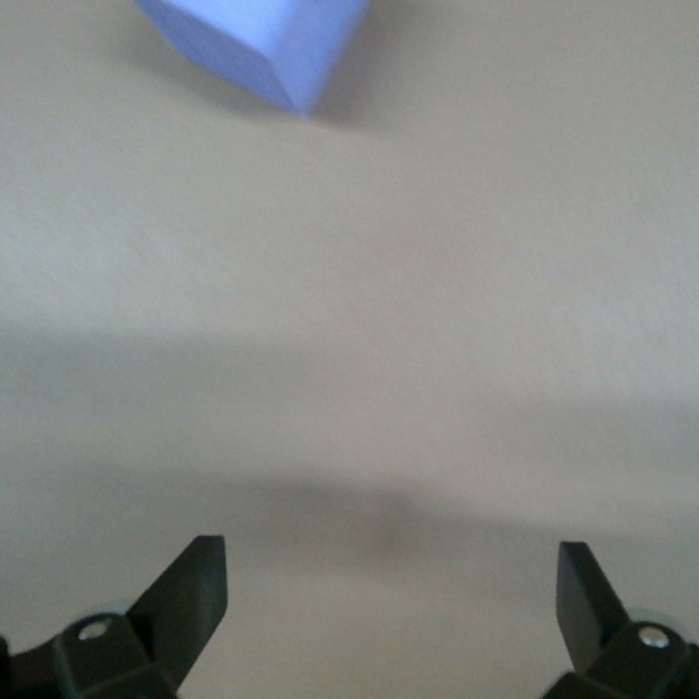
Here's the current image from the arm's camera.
### Can you tell me the distance from the gripper's fingers to the light blue block, in centimetres? No need to be exact. Format: JSON
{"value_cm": 17}

